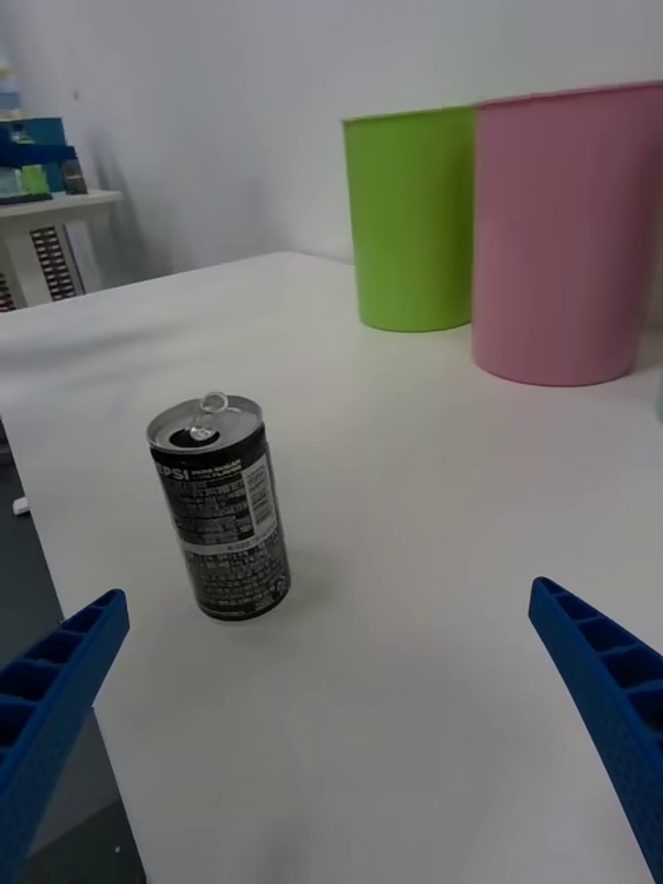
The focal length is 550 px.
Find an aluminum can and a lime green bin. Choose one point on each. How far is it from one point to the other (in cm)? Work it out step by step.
Aluminum can: at (223, 510), depth ≈ 23.9 cm
Lime green bin: at (410, 223), depth ≈ 56.9 cm
Difference across the image ≈ 29.5 cm
Depth difference = 56.9 - 23.9 = 33.0 cm
Total distance = sqrt(difference across the image^2 + depth difference^2) = sqrt(29.5^2 + 33.0^2) = 44.3 cm
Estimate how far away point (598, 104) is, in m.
0.36
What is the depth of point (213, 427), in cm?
24.1
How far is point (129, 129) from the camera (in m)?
1.59
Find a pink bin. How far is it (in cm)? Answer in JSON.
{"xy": [565, 234], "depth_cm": 41.0}
